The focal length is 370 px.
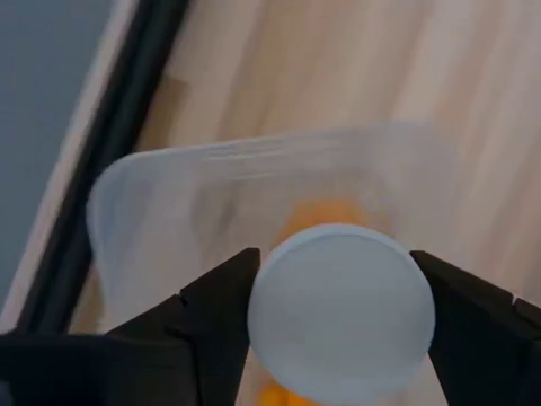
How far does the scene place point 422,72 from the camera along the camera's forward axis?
20.3 centimetres

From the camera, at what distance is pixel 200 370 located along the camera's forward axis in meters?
0.063

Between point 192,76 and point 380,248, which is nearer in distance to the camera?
point 380,248

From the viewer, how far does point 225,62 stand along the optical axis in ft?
0.702

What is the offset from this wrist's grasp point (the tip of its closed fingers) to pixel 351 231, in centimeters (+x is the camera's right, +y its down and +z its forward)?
(-0.3, -1.4, -2.6)

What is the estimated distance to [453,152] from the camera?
7.99 inches

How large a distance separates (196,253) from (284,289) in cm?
14.5

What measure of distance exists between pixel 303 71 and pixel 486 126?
11.1 cm

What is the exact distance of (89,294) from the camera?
0.749ft

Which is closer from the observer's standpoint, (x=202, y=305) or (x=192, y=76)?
(x=202, y=305)

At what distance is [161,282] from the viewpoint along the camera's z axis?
224mm

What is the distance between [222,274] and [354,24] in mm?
179

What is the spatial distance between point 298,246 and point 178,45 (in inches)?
6.96

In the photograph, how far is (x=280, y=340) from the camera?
0.083 m

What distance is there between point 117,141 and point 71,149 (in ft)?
0.114

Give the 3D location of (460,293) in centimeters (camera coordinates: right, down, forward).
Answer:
(4.1, 1.9, 7.4)

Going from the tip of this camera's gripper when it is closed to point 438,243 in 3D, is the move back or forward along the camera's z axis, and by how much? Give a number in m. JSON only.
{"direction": "forward", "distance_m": 0.098}

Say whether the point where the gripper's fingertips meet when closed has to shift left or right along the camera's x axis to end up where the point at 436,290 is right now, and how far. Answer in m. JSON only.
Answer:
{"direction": "right", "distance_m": 0.018}

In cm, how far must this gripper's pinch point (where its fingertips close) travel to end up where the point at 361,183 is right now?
11.1

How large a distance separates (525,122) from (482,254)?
81 millimetres

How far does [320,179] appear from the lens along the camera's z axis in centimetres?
21.1

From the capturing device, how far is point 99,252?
0.224 m

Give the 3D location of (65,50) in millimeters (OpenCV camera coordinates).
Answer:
(-116, -87, 221)

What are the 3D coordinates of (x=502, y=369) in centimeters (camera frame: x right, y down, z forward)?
(4.1, 3.0, 6.1)

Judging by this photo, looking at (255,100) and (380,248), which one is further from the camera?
(255,100)
